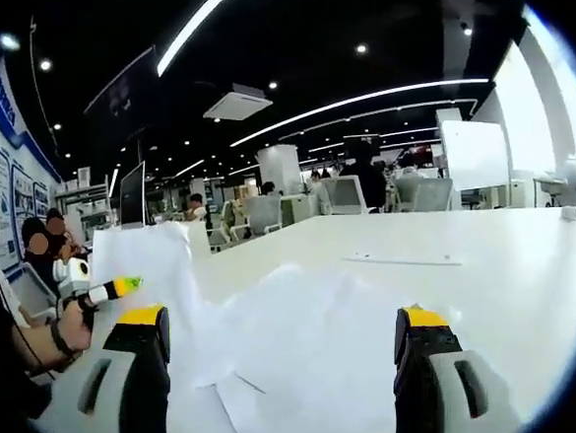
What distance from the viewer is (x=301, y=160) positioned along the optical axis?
5.477m

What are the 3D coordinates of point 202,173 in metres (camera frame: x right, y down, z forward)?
(-2.123, -1.083, 4.769)

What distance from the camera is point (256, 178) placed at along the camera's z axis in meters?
5.387

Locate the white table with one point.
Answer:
(479, 274)

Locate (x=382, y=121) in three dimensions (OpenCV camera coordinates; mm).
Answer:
(2604, -2587, 4839)

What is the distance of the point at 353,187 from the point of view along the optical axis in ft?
6.176

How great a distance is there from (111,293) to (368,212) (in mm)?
2026

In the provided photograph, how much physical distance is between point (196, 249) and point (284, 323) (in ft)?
6.541

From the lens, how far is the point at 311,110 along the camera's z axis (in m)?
4.172

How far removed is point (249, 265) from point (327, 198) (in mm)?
1821

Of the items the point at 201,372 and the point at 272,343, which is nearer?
the point at 201,372

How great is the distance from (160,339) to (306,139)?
561.4 centimetres

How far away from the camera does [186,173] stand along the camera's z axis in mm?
4624

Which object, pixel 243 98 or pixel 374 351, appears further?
pixel 243 98

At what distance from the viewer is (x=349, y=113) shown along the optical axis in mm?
4794

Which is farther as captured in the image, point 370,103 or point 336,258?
point 370,103

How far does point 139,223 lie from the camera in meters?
0.645

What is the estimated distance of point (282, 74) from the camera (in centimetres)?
283.0

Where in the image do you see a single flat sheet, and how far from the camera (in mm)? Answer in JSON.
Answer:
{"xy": [301, 338], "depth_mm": 238}
